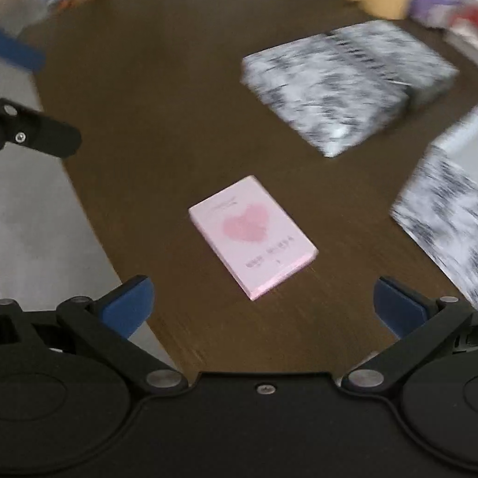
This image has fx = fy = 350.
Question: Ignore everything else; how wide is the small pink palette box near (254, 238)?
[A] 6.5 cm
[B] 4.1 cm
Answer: A

